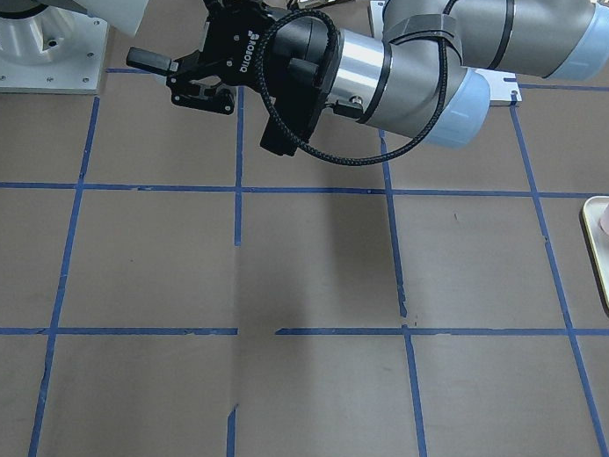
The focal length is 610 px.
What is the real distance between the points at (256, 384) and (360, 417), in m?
0.144
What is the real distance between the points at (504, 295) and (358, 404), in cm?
27.8
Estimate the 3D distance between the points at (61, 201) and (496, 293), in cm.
67.0
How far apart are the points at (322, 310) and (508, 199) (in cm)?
36.5
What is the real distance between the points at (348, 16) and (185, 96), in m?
0.705
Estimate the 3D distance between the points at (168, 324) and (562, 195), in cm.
65.6
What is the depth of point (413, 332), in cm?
86.4
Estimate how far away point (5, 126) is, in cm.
100.8
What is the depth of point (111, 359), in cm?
82.6
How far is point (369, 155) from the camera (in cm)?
101.3
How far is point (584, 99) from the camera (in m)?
1.097
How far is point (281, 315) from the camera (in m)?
0.867
